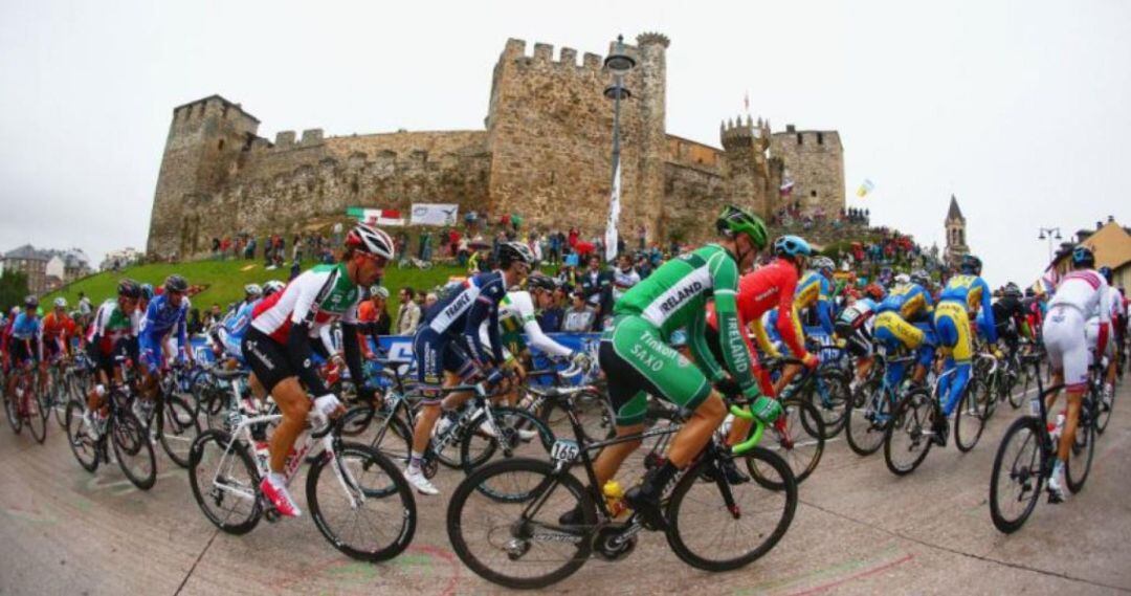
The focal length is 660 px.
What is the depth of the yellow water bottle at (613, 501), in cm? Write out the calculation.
Opposite edges: (611, 480), (617, 519)
Actual size ≈ 23.2 cm
Size in pixels = √((617 - 611)² + (519 - 480)²) = 39 px
Distance from the camera = focal length × actual size / size in pixels = 660 × 23.2 / 39 = 392.6 cm
